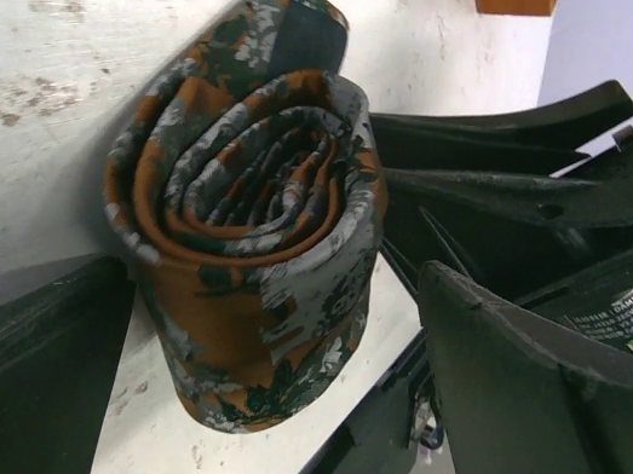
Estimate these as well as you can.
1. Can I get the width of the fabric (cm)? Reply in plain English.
That'd be about 6.9 centimeters.
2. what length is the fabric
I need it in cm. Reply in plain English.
I make the fabric about 11.2 centimeters.
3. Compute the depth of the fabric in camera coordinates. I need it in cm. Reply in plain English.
I'd say 15.2 centimeters.
